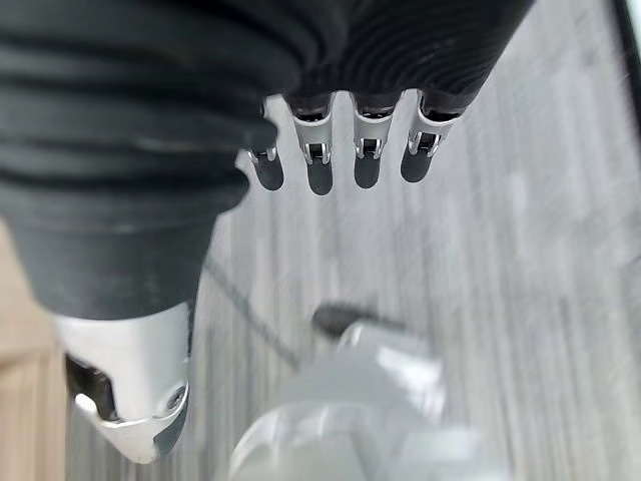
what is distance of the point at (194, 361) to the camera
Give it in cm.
The range from the camera to the point at (194, 361) is 58.2 cm.

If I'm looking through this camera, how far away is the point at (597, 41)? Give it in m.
The camera sees the point at (597, 41) at a depth of 0.604 m.

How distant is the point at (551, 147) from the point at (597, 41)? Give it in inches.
The 3D distance between the point at (597, 41) and the point at (551, 147) comes to 9.8 in.

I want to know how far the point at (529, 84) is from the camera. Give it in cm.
Relative to the camera, the point at (529, 84) sits at a depth of 60.1 cm.

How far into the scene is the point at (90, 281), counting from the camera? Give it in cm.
The camera sees the point at (90, 281) at a depth of 5.9 cm.

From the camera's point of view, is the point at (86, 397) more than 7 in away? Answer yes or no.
no

